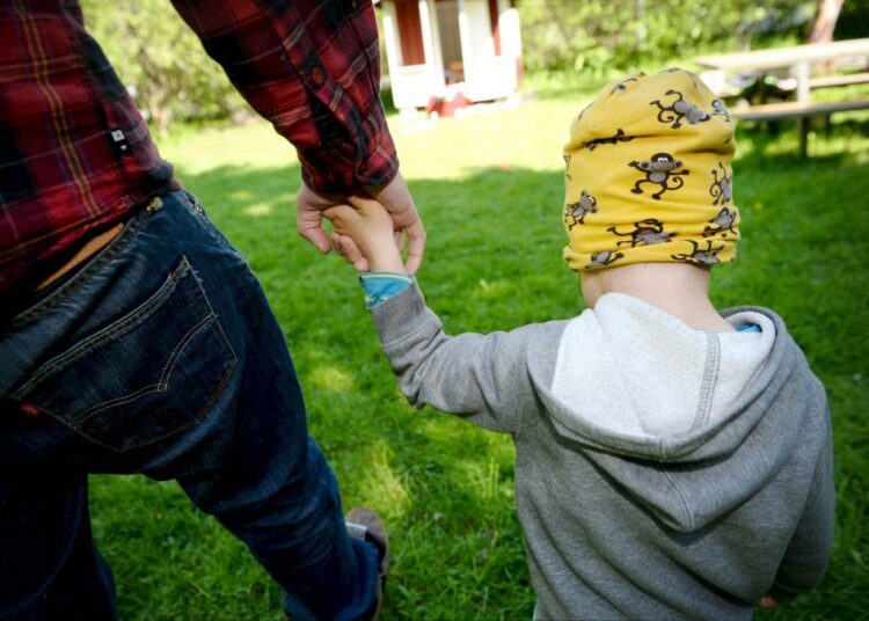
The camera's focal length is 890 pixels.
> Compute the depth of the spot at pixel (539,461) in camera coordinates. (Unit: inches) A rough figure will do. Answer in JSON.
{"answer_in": 36}
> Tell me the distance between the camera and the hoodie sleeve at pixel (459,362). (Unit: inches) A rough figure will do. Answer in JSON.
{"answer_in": 35}
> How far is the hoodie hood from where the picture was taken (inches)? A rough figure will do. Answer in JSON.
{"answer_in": 31}
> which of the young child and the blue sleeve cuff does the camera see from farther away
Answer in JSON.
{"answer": "blue sleeve cuff"}
